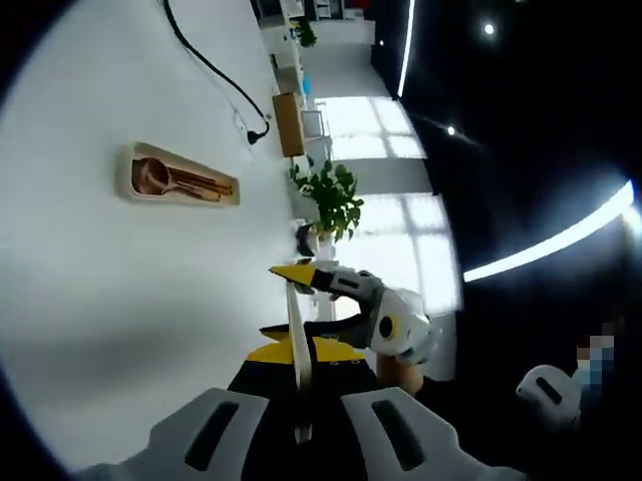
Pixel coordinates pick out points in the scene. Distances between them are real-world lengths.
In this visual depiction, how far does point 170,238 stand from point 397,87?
16.310 ft

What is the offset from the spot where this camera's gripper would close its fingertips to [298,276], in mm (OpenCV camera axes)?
(-13, -13, 106)

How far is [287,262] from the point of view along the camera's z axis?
0.830 metres

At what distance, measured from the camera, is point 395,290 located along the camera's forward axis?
8.73 inches

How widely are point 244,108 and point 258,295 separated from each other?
45.5 centimetres

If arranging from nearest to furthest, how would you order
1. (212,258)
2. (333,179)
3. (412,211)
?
1. (212,258)
2. (333,179)
3. (412,211)

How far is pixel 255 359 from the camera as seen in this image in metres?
0.080

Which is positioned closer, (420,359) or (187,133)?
(420,359)

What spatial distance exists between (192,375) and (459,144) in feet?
11.798

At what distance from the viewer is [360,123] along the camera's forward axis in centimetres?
330.7

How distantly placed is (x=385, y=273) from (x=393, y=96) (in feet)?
12.082

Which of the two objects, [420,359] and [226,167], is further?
[226,167]

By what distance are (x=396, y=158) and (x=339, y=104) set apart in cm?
161.3

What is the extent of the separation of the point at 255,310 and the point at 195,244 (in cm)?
24.6

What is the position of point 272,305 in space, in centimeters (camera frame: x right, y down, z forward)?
(-11.5, 17.9, 57.9)

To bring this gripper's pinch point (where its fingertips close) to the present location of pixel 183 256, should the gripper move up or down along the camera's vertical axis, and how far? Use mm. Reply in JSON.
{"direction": "up", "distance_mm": 34}

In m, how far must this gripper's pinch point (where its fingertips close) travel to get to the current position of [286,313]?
0.649

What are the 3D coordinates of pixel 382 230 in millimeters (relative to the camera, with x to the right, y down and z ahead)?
(948, -152, 2785)

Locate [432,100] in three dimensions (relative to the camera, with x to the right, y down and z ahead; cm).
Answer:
(210.9, -248.8, 267.0)

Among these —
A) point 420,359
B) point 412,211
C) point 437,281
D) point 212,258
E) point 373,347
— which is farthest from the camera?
point 412,211

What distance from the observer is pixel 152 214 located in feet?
0.571

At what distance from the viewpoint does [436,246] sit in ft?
8.806

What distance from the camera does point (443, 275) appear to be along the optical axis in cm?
257.8

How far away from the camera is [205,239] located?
10.99 inches

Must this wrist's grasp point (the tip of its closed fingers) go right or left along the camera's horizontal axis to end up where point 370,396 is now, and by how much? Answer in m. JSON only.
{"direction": "right", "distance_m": 0.021}

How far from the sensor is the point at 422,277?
102.47 inches

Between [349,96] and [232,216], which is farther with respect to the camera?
[349,96]
